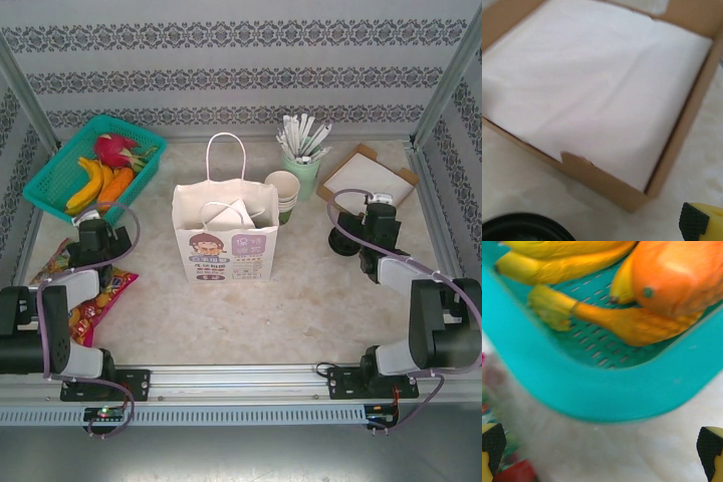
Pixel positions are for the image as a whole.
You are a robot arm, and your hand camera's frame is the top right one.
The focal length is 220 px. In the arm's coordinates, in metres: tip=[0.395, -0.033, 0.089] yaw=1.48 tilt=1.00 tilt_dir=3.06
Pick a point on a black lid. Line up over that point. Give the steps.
Black lid: at (523, 240)
Going straight down, the gripper lands at: (578, 234)
Gap right in the picture ≈ -0.035 m
Gap up in the picture ≈ -0.005 m
Picture right, in the arm's axes = (cos(yaw), sin(yaw)) = (cos(1.48), sin(1.48)) = (0.091, 0.996)
Picture up, in the arm's axes = (-sin(yaw), cos(yaw)) = (-0.996, 0.091)
Move = gap right · picture right + gap up · picture up = -0.035 · (0.091, 0.996) + (-0.005) · (-0.996, 0.091) = (0.002, -0.035) m
New position = tip + move = (0.395, -0.033) + (0.002, -0.035) = (0.397, -0.068) m
Length of the move = √(0.002² + (-0.035)²) = 0.035 m
Lined up before the move (within 0.02 m)? 0.035 ≥ 0.02, so no
